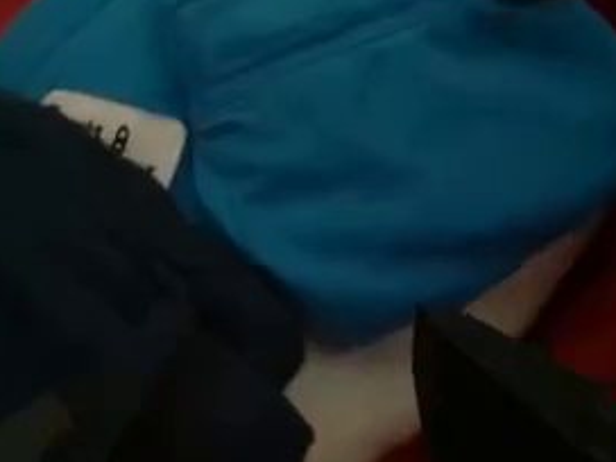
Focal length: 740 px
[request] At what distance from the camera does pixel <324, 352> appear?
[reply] About 241 millimeters.
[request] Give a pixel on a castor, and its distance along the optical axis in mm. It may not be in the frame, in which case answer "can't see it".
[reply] can't see it
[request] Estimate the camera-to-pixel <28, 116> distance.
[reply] About 224 millimeters.
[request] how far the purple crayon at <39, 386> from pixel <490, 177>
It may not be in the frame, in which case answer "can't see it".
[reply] can't see it
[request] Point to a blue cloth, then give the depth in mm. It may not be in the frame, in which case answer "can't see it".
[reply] <408, 134>, 227 millimeters
